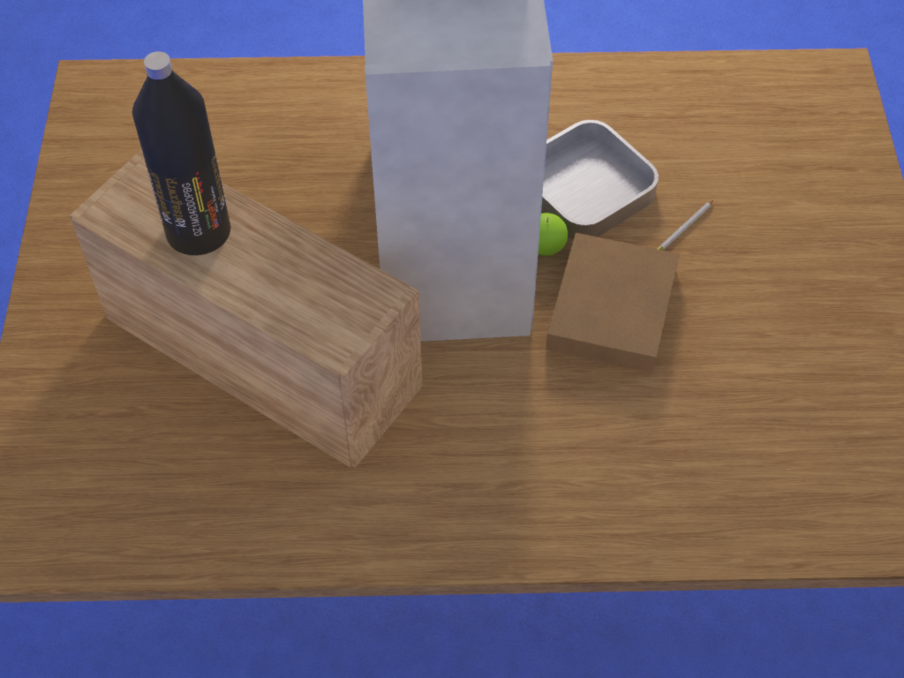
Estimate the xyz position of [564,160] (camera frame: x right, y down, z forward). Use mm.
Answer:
(184, -292, 2234)

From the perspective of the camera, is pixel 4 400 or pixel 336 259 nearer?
pixel 336 259

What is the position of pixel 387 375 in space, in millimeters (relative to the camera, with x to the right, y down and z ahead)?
(-87, 49, 1846)

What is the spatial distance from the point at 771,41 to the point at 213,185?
1972 mm

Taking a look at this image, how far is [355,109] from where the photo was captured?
7.563 ft

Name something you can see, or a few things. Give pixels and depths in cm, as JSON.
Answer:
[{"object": "bottle", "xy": [180, 160], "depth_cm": 167.9}, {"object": "tray", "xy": [595, 178], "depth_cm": 221.0}]

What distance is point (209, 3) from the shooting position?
339.9 centimetres

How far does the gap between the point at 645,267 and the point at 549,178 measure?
9.92 inches

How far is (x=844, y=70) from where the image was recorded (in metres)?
2.35

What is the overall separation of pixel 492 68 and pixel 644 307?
55.8cm

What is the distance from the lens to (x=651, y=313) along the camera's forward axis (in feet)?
6.59

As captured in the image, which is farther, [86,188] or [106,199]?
[86,188]

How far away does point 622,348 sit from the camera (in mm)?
1975

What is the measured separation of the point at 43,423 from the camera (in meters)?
1.95

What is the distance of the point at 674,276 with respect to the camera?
6.721 feet

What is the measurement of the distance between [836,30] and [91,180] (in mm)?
1953

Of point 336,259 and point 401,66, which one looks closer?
point 401,66

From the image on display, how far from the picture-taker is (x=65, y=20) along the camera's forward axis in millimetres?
3366
